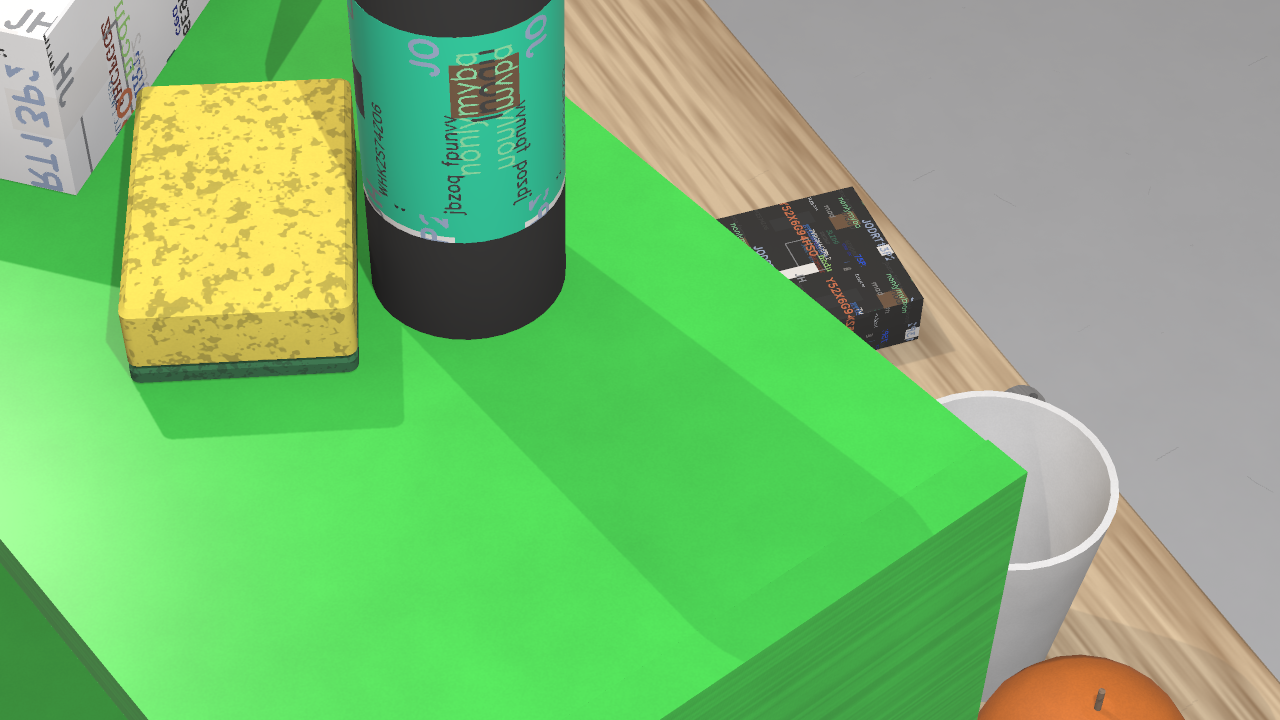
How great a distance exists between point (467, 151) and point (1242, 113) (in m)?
1.838

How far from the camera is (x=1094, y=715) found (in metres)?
0.842

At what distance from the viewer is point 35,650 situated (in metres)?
0.929

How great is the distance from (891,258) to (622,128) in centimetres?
17.1

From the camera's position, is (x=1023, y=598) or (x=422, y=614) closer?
(x=422, y=614)

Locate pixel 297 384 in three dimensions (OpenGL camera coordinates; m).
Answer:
(-0.101, -0.007, -0.706)

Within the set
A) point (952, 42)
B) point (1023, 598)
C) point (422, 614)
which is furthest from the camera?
point (952, 42)

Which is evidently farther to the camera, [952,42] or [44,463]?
[952,42]

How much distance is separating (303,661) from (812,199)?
51.6 centimetres

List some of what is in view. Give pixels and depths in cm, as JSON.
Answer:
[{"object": "sponge", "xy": [241, 232], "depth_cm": 70.8}]

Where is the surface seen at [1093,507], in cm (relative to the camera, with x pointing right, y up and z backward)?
(17.1, -5.6, -90.5)

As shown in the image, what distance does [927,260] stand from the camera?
222.4 cm

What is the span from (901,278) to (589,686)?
46.7cm

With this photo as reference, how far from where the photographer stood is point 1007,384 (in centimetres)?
105.9

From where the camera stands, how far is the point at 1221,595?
1957mm

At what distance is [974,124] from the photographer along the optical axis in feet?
7.738

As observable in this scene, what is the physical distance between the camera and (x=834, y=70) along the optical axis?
241.2 cm

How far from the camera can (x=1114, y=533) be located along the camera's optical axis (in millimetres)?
1001
